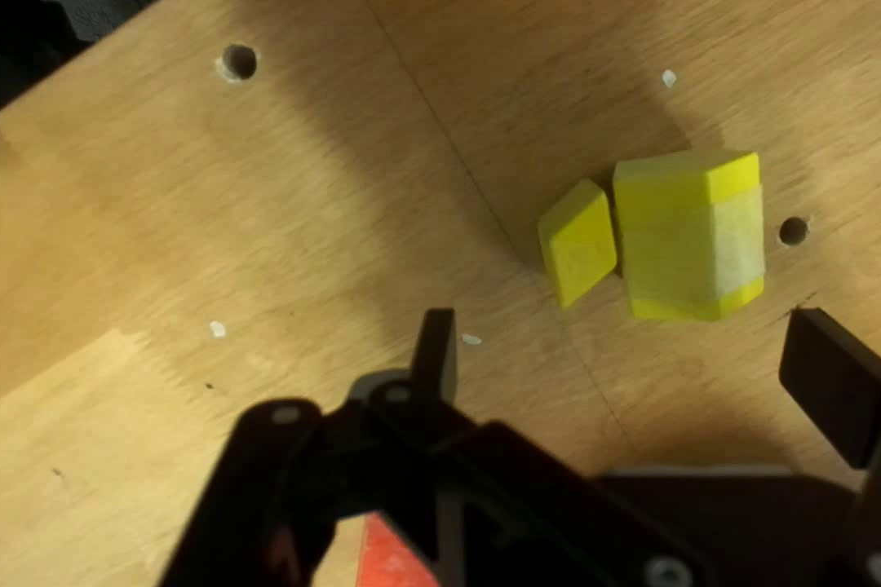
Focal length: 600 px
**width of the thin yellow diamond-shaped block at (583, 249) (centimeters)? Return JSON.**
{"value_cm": 2.2}

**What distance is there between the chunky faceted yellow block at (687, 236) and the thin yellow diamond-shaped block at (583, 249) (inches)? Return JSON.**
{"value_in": 1.1}

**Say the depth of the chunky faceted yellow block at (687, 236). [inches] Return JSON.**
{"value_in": 6.1}

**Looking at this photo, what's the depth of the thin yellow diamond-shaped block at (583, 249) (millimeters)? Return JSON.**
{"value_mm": 169}

